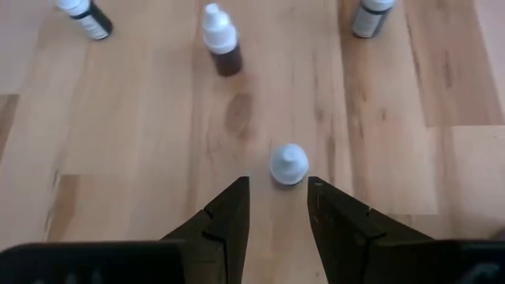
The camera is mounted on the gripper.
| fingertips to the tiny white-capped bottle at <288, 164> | 1.1 cm |
